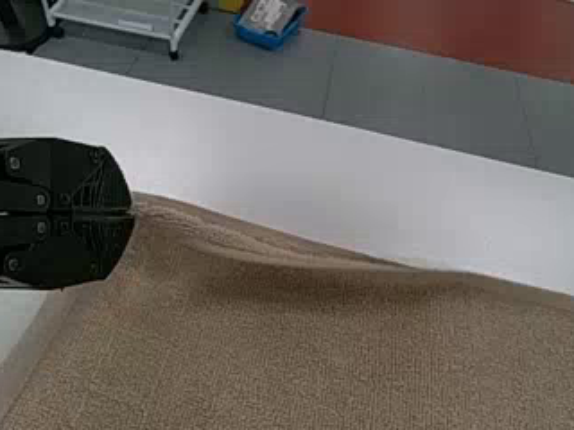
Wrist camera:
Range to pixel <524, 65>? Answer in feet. about 6.2 feet
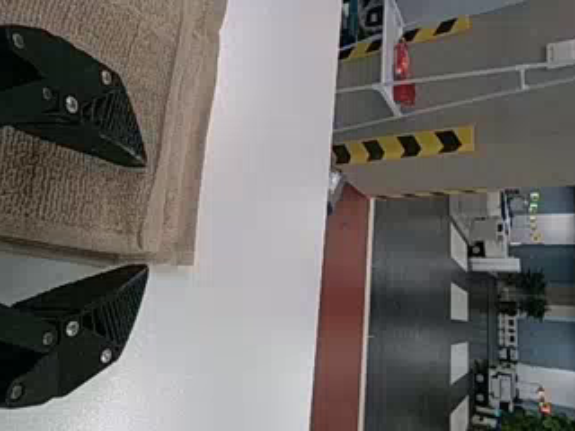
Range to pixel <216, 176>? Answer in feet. about 0.9 feet
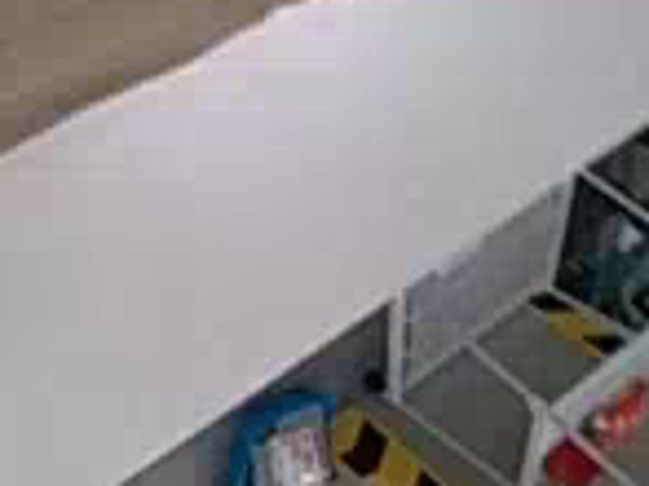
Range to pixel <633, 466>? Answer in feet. about 7.0 feet
